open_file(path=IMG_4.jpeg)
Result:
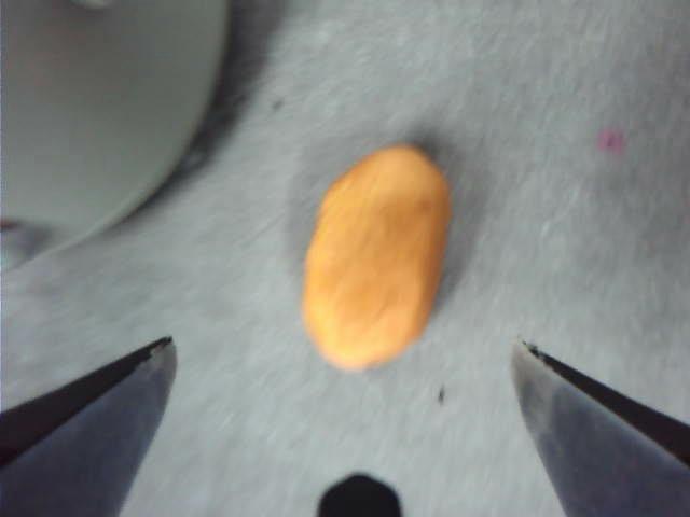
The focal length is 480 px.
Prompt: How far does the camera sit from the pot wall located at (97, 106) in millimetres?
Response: The estimated depth of the pot wall located at (97, 106) from the camera is 188 mm.

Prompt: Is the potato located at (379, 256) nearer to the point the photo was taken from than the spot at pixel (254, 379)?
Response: Yes.

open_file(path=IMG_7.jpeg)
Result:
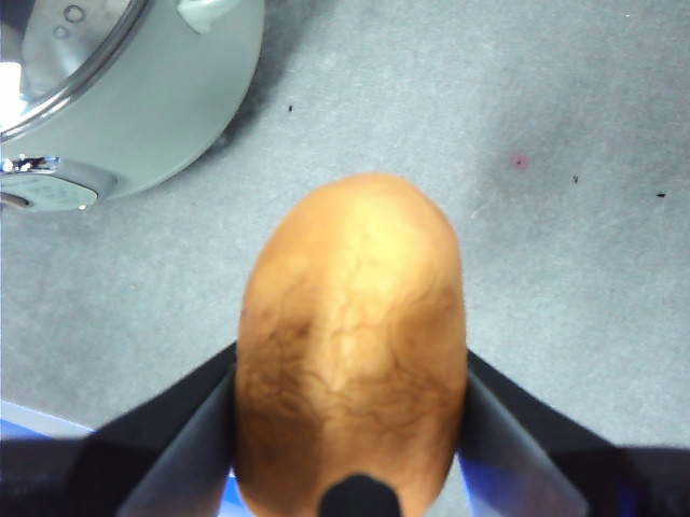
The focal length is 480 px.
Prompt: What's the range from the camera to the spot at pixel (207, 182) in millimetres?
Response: The scene depth at the spot at pixel (207, 182) is 351 mm.

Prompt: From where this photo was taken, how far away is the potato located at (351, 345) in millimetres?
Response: The potato located at (351, 345) lies at roughly 86 mm from the camera.

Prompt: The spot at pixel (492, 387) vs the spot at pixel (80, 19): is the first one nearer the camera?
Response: Yes.

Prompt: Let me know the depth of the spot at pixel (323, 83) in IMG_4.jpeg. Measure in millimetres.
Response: The spot at pixel (323, 83) in IMG_4.jpeg lies at roughly 254 mm from the camera.

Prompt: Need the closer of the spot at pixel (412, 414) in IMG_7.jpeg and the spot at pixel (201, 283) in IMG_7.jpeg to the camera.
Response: Comparing how far the spot at pixel (412, 414) in IMG_7.jpeg and the spot at pixel (201, 283) in IMG_7.jpeg are from the camera, the nearer is the spot at pixel (412, 414) in IMG_7.jpeg.

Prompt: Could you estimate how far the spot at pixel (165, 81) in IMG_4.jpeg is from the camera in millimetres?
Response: Measured from the camera, the spot at pixel (165, 81) in IMG_4.jpeg is 209 mm away.

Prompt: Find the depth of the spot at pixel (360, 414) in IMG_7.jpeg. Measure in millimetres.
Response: The distance from the camera to the spot at pixel (360, 414) in IMG_7.jpeg is 86 mm.

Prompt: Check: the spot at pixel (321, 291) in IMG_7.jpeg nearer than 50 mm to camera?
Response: No.

